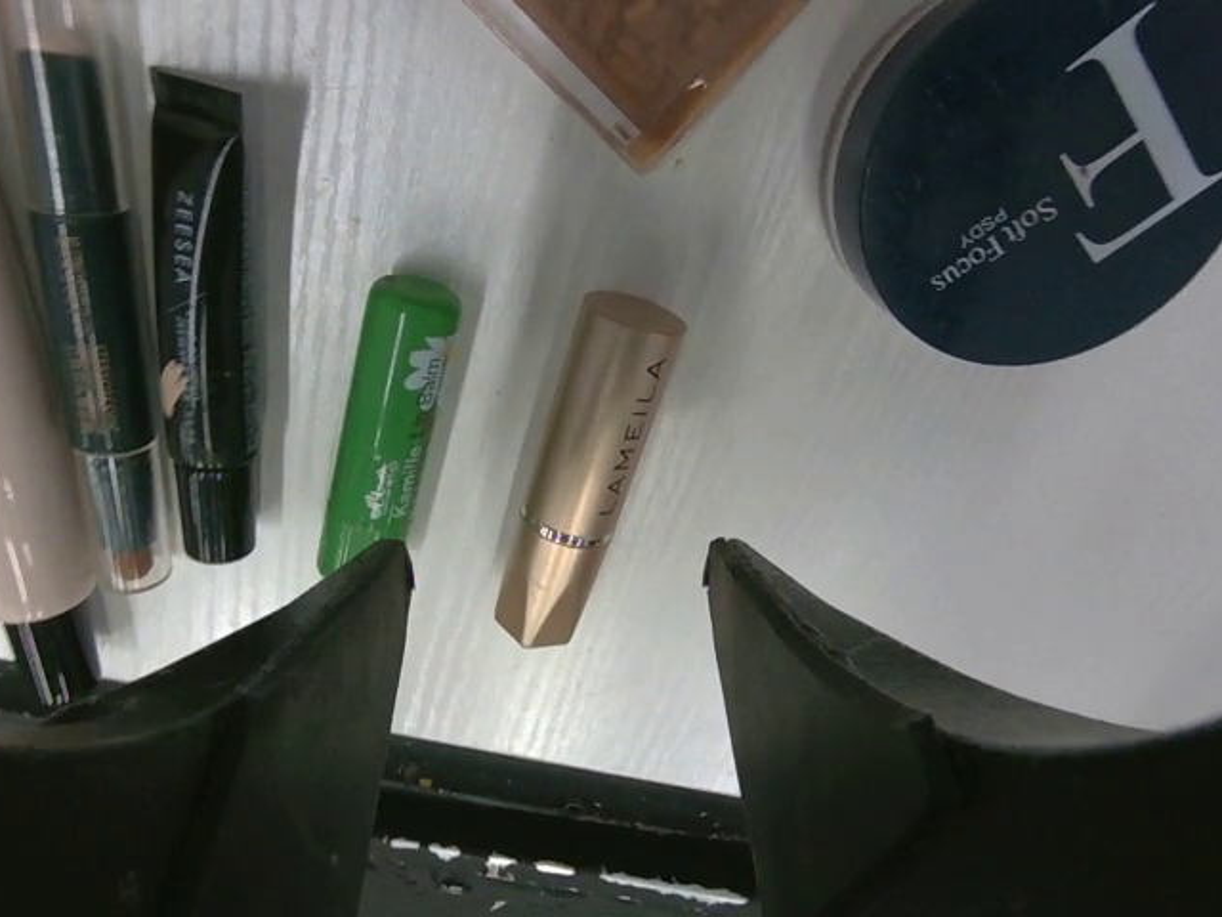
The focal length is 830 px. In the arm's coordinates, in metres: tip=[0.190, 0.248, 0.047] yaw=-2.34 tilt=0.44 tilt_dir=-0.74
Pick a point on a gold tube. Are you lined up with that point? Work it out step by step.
Gold tube: pixel (627, 333)
Spot straight below the gripper: (558, 499)
Error right in the image: about 0.013 m
Error up in the image: about 0.034 m
Image right, in the arm's axes = (cos(yaw), sin(yaw)) = (cos(-2.34), sin(-2.34)) = (-0.696, -0.718)
Image up, in the arm's axes = (-sin(yaw), cos(yaw)) = (0.718, -0.696)
Move = error right * image right + error up * image up = 0.013 * (-0.696, -0.718) + 0.034 * (0.718, -0.696) = (0.015, -0.033) m
Target = tip + move = (0.190, 0.248) + (0.015, -0.033) = (0.205, 0.215) m
Distance to move = sqrt(0.015^2 + (-0.033)^2) = 0.036 m
Lined up (within 0.02 m)? 0.036 >= 0.02, so no
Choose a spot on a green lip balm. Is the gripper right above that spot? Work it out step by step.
Green lip balm: pixel (415, 310)
Spot straight below the gripper: (558, 499)
Error right in the image: about -0.027 m
Error up in the image: about 0.038 m
Image right, in the arm's axes = (cos(yaw), sin(yaw)) = (cos(-2.34), sin(-2.34)) = (-0.696, -0.718)
Image up, in the arm's axes = (-sin(yaw), cos(yaw)) = (0.718, -0.696)
Move = error right * image right + error up * image up = -0.027 * (-0.696, -0.718) + 0.038 * (0.718, -0.696) = (0.046, -0.007) m
Target = tip + move = (0.190, 0.248) + (0.046, -0.007) = (0.236, 0.241) m
Distance to move = sqrt(0.046^2 + (-0.007)^2) = 0.047 m
Lined up (within 0.02 m)? 0.047 >= 0.02, so no
